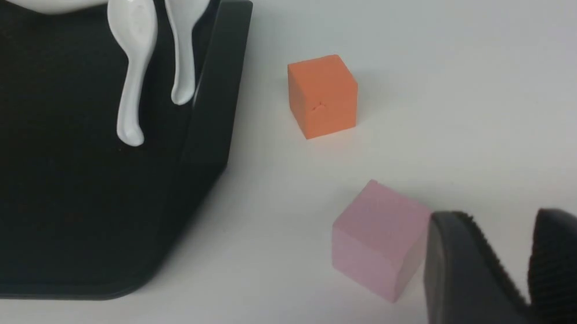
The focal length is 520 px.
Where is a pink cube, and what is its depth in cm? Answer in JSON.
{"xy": [377, 237], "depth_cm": 22.2}
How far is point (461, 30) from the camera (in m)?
0.398
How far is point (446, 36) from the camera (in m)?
0.394
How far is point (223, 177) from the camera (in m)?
0.302
